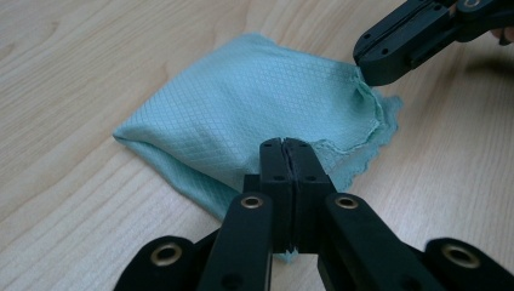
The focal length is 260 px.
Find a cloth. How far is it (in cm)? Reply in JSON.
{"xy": [261, 98], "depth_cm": 12.7}
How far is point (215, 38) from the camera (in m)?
0.201
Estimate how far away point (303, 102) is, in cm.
13.0
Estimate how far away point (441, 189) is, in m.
0.146
